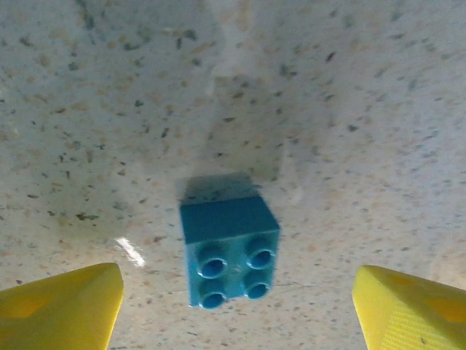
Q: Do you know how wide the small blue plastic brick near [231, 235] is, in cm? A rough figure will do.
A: Somewhere near 3 cm.
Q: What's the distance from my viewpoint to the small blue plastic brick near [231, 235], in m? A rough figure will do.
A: The depth is 0.09 m.
